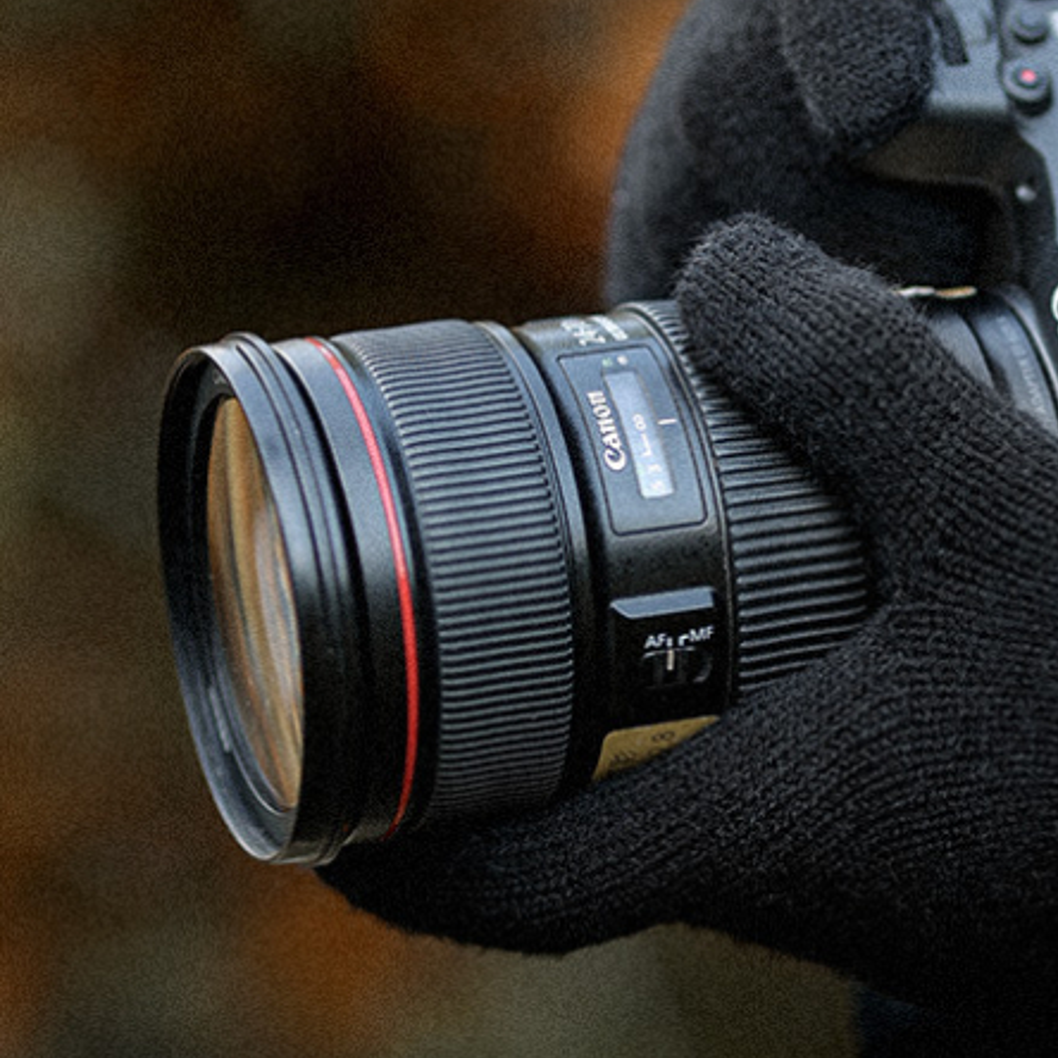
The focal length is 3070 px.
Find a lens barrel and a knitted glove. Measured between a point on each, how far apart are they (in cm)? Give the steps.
Lens barrel: pixel (475, 565), depth ≈ 50.4 cm
Knitted glove: pixel (980, 708), depth ≈ 50.2 cm
Gap in the image plane ≈ 8.6 cm
Depth gap = 50.4 − 50.2 = 0.2 cm
Total distance = √(gap in the image plane² + depth gap²) = √(8.6² + 0.2²) = 8.6 cm
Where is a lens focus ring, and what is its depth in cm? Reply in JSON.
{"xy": [484, 561], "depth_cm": 50.5}
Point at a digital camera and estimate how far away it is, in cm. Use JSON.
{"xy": [694, 534], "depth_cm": 51.8}
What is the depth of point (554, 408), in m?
0.523
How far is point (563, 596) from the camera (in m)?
0.510
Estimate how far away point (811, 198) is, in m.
0.583
